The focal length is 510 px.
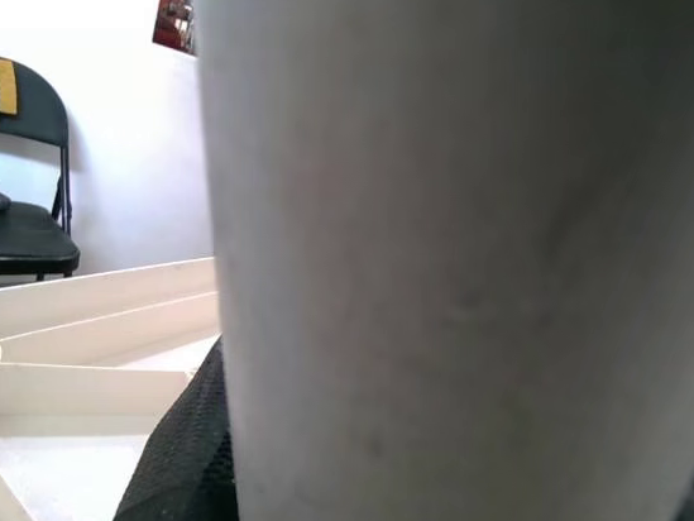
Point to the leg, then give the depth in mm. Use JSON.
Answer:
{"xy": [435, 271], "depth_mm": 45}

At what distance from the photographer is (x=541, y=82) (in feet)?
0.132

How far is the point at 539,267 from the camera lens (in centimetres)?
4.5

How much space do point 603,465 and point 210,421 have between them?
0.046 m

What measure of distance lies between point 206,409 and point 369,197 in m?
0.040

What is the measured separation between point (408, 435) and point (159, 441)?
0.117 feet

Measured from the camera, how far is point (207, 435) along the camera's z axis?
0.064 metres

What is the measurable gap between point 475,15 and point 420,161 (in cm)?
1.1

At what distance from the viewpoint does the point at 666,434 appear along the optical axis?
56 millimetres

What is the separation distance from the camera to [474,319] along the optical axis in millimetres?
46

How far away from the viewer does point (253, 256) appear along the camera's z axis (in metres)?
0.052

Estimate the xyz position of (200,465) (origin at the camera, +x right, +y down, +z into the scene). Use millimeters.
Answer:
(-18, 26, 63)

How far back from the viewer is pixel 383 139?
4.2cm

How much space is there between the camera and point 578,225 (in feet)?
0.143

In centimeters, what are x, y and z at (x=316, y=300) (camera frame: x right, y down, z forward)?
(-0.3, 0.4, 4.9)
